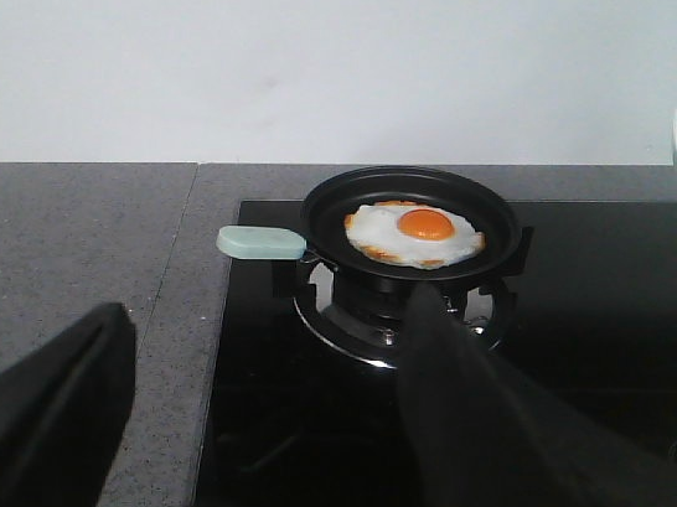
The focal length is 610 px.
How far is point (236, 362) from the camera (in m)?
0.461
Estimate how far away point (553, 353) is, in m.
0.461
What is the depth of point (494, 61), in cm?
69.1
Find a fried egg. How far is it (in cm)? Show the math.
Location: (397, 232)
Endpoints: (345, 225), (484, 244)
Span in the image = sqrt((484 - 345)^2 + (244 - 225)^2) = 140 px
Real span: about 10.6 cm
Distance = focal length * real span / span in the image = 610 * 10.6 / 140 = 46.2 cm
